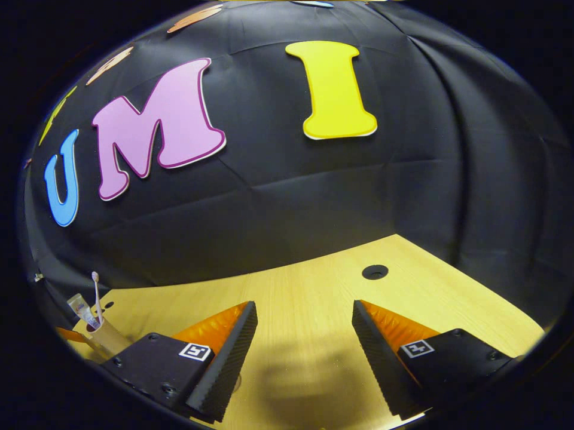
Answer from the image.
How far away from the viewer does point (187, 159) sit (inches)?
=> It's about 13.3 in away.
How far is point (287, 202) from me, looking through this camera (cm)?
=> 40.0 cm, roughly.
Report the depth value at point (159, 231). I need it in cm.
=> About 38.8 cm from the camera.
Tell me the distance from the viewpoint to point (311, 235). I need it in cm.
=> I'd say 43.6 cm.
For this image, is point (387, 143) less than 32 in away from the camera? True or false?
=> True
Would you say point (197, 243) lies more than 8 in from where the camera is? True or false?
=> True
